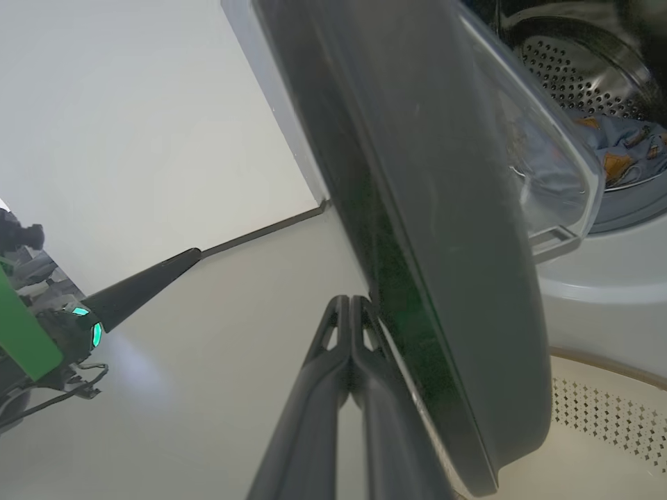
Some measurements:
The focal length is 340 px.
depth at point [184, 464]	64.1 cm.
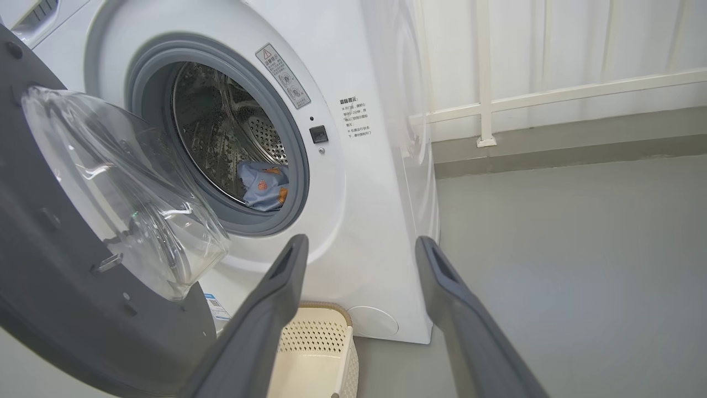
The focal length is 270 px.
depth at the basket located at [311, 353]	55.8 cm.
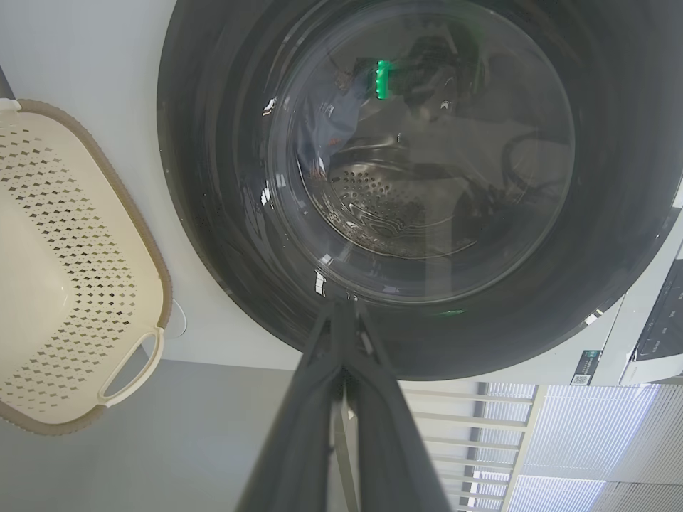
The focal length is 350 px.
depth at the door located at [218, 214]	34.6 cm.
